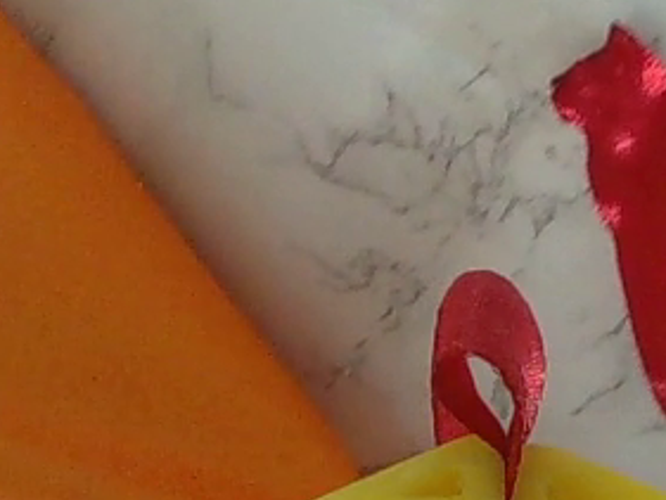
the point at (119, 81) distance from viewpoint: 221 millimeters.
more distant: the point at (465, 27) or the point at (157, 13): The point at (157, 13).
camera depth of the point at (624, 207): 150 millimeters.
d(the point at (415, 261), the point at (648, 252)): 51 millimeters.
